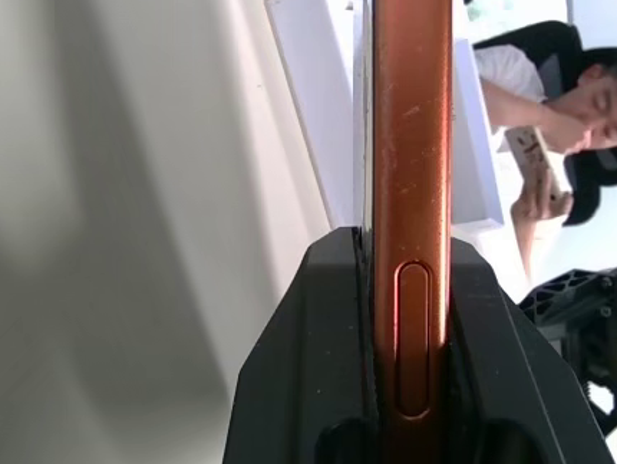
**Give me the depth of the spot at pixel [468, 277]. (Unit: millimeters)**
Somewhere near 77 millimeters.

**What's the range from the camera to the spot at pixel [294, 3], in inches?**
I'd say 8.0 inches.

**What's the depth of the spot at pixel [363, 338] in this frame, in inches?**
The depth is 2.6 inches.

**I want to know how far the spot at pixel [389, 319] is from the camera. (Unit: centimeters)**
Maybe 6.5 centimeters.

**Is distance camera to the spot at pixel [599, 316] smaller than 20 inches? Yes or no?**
Yes

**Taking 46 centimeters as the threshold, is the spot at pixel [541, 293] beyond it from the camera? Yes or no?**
No

